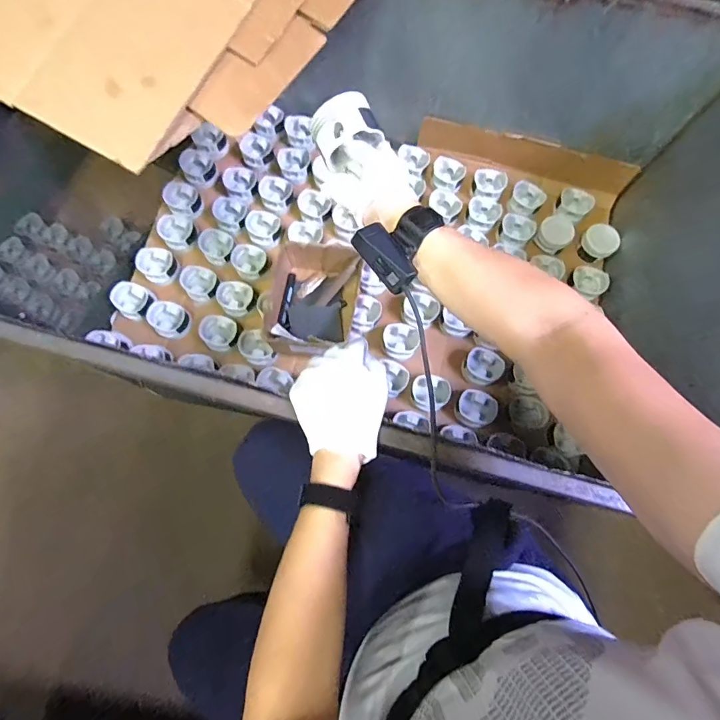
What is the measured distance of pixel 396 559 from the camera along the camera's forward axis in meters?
0.481

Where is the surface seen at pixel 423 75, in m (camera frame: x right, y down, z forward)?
(0.130, -0.582, 0.840)

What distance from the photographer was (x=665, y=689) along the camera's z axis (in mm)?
197

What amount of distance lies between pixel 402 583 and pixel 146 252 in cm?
82.5

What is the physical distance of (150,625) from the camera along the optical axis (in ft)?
3.563

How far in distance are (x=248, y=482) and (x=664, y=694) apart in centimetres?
45.9

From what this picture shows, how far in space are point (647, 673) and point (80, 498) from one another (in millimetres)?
1300

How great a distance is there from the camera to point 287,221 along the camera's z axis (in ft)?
3.125

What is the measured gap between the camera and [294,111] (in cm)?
98.4

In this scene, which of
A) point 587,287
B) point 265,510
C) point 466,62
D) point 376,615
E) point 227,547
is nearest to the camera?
point 376,615

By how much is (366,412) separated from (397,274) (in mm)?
144

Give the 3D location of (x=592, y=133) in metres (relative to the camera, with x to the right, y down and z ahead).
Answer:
(0.490, -0.477, 0.865)

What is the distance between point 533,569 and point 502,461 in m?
0.136

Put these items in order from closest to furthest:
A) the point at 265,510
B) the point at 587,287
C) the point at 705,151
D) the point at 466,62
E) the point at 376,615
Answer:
the point at 376,615, the point at 265,510, the point at 705,151, the point at 466,62, the point at 587,287

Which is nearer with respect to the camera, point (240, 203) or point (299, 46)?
point (299, 46)

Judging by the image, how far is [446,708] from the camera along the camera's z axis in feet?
0.919

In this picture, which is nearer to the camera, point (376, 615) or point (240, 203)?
point (376, 615)

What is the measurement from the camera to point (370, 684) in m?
0.390

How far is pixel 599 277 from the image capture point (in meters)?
0.892

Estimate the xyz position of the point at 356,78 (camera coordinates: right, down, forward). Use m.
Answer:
(-0.008, -0.591, 0.862)

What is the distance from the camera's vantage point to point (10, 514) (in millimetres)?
1043

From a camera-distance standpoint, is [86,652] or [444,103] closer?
[444,103]

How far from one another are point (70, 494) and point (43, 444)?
15.0 centimetres
